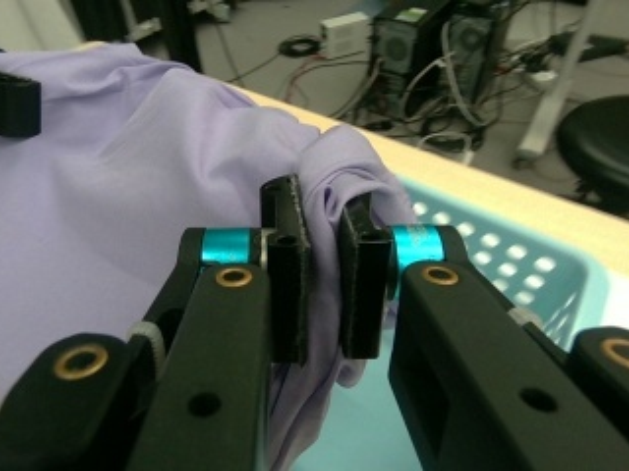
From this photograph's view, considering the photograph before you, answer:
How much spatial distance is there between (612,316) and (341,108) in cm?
152.5

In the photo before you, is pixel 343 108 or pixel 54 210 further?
pixel 343 108

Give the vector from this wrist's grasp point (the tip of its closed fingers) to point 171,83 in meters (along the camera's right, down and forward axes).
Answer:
(-0.044, -0.055, 0.019)

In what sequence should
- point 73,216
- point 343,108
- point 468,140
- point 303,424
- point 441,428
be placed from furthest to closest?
point 343,108 > point 468,140 > point 73,216 > point 303,424 > point 441,428

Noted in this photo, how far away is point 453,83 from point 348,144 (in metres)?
1.647

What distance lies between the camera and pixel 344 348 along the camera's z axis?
9.4 centimetres

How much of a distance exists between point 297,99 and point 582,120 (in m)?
1.143

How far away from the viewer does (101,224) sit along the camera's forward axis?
13.9cm

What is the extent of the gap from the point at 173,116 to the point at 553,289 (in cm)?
22.1

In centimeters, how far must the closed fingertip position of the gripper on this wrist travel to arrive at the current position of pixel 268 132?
3.9

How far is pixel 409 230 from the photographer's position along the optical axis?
91 millimetres

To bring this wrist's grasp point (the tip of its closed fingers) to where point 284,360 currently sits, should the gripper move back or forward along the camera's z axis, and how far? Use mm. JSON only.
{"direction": "back", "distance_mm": 24}

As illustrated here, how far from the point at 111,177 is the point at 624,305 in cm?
33.2

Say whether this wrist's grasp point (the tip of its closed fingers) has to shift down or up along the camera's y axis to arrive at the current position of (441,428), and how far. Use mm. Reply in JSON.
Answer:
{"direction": "down", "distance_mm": 25}

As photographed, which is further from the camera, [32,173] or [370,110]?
[370,110]

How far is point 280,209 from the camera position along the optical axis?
0.096m

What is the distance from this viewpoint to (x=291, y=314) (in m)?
0.086

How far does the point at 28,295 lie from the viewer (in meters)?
0.145

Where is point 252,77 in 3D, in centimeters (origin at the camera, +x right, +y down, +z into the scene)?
(-28.3, -71.6, 191.1)

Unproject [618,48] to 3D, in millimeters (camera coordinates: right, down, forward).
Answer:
(1244, -775, 1868)

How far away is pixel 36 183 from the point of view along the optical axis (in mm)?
153

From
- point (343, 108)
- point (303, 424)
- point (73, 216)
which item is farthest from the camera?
point (343, 108)

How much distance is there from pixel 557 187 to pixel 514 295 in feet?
4.114

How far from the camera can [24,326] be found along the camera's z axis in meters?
0.144

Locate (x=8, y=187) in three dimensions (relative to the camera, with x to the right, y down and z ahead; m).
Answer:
(-0.118, -0.019, 0.154)

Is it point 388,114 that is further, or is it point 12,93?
point 388,114

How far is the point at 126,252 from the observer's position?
0.139 meters
